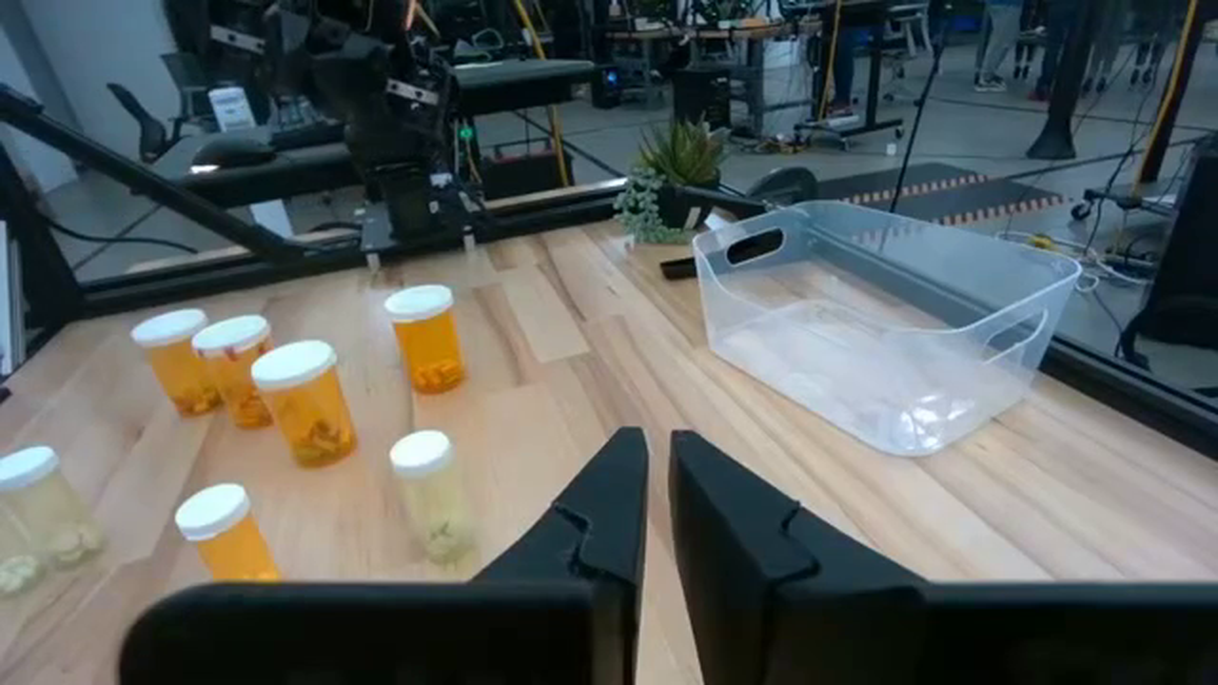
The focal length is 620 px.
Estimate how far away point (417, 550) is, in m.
0.312
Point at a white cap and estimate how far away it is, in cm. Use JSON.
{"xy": [214, 510], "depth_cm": 25.8}
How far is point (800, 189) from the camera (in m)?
0.689
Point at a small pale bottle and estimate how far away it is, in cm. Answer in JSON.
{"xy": [429, 484], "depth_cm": 28.3}
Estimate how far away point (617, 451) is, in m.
0.095
